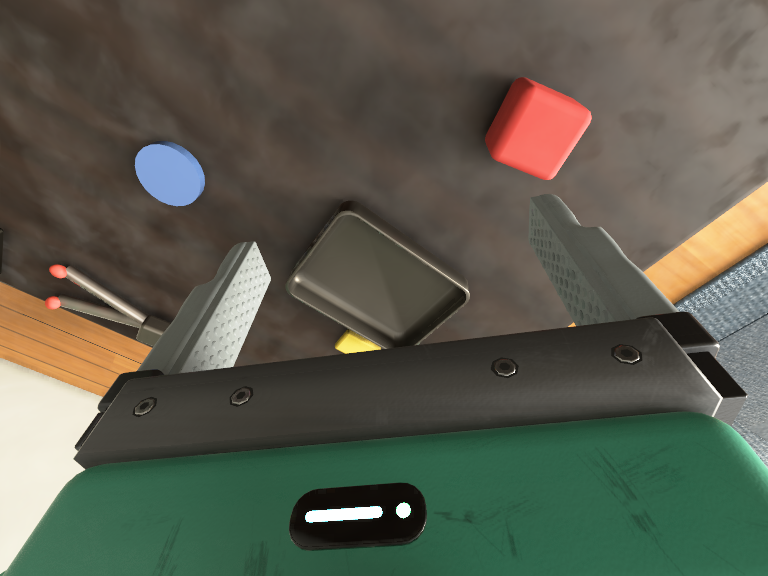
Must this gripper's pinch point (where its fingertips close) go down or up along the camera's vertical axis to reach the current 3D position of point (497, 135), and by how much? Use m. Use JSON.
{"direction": "up", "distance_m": 0.073}

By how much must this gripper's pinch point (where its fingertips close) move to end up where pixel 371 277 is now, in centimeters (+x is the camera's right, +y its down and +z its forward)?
(-1.4, 1.0, 18.1)

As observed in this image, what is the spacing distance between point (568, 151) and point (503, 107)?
0.159 ft

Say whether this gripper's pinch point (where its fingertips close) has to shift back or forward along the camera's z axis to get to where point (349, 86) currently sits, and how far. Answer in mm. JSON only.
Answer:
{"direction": "forward", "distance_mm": 93}

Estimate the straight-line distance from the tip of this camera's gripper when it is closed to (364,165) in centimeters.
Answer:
14.3

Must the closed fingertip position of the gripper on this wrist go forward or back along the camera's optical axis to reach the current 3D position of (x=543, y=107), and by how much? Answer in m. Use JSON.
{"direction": "forward", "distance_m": 0.058}

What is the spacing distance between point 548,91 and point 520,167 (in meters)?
0.043

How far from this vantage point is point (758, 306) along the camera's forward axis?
1.295 m

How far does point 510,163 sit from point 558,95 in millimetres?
43

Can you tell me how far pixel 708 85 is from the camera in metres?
0.242

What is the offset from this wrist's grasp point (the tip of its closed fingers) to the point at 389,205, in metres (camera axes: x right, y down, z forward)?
(0.001, -0.044, 0.142)

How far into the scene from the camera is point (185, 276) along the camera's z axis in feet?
1.189

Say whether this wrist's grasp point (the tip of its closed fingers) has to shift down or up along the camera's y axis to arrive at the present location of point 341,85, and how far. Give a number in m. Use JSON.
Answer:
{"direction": "up", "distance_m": 0.112}

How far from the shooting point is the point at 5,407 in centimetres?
167.7

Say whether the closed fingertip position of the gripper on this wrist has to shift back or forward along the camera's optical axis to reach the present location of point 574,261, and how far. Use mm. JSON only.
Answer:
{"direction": "back", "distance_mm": 50}

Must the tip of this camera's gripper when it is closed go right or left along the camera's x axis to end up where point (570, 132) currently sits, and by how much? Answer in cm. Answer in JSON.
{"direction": "right", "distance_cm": 10.5}

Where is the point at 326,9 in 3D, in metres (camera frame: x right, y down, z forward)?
(-0.034, -0.164, 0.232)

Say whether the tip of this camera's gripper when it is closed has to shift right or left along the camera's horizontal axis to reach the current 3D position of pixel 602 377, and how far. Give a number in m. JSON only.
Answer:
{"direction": "right", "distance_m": 0.034}

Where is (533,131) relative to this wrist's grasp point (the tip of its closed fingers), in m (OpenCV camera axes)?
(0.084, -0.071, 0.066)

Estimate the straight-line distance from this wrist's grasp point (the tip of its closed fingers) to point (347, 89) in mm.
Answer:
147
